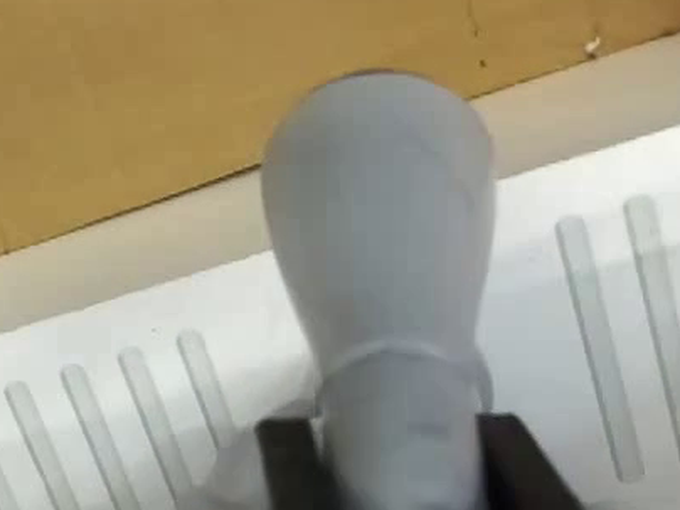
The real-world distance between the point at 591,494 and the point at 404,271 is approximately 22.1 cm.
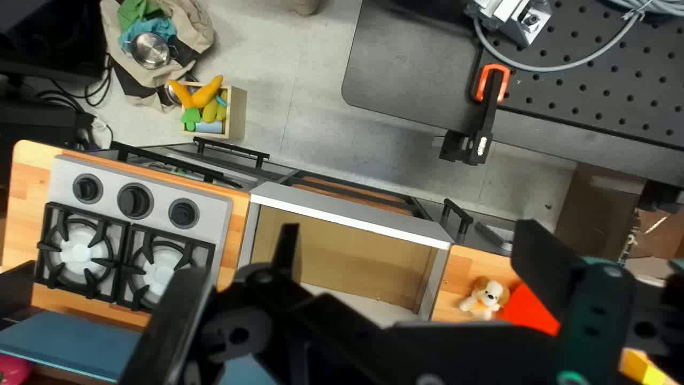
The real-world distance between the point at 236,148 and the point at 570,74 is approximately 78.5 cm.
